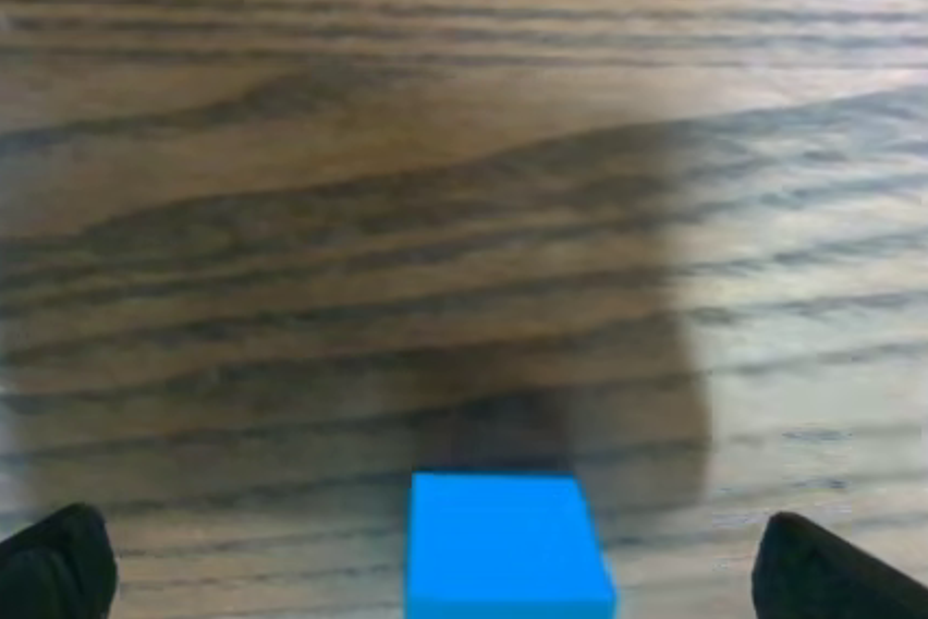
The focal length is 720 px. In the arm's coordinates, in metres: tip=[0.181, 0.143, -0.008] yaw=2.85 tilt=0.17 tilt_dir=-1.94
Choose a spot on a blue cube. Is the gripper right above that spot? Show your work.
Blue cube: at (508, 583)
Where the gripper would land: (432, 549)
Error right in the picture ~ 0.009 m
Error up in the picture ~ 0.004 m
Picture right, in the arm's axes = (cos(yaw), sin(yaw)) = (cos(2.85), sin(2.85)) = (-0.958, 0.287)
Picture up, in the arm's axes = (-sin(yaw), cos(yaw)) = (-0.287, -0.958)
Move = error right * picture right + error up * picture up = 0.009 * (-0.958, 0.287) + 0.004 * (-0.287, -0.958) = (-0.010, -0.001) m
Target = tip + move = (0.181, 0.143) + (-0.010, -0.001) = (0.171, 0.142) m
Length of the move = sqrt((-0.010)**2 + (-0.001)**2) = 0.010 m
Lined up (within 0.02 m)? 0.010 < 0.02, so yes
